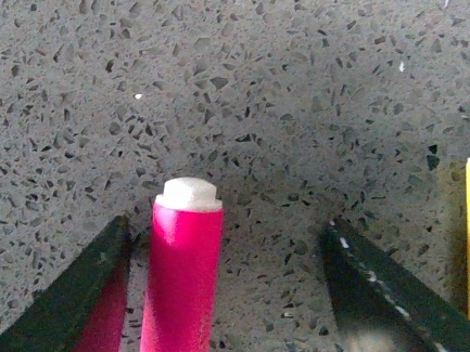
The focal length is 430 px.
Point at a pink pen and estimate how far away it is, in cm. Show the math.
Position in the image: (187, 217)
Opposite edges: (148, 282), (214, 288)
Apparent span = sqrt((214 - 148)**2 + (288 - 282)**2) = 66 px
Real span ~ 1.4 cm
Depth = focal length * real span / apparent span = 430 * 1.4 / 66 = 9.1 cm
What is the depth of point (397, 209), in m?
0.099
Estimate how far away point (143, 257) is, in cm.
10.3
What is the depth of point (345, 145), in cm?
10.0
